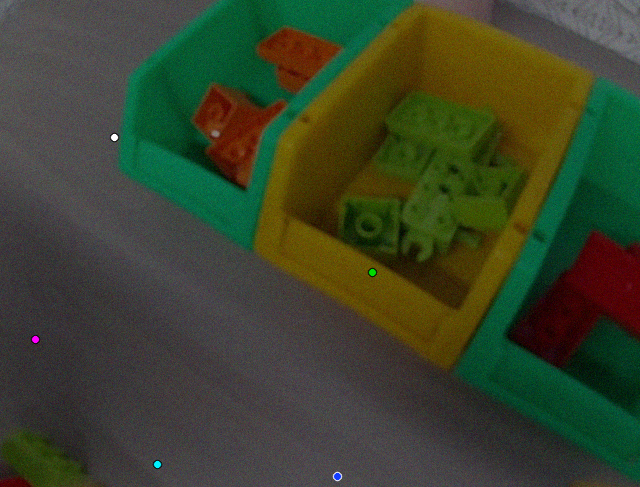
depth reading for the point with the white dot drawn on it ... 37 cm.
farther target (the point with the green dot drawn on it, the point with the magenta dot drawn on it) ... The point with the magenta dot drawn on it.
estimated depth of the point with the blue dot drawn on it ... 24 cm.
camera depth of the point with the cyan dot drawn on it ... 25 cm.
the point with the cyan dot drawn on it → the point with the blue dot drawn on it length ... 10 cm.
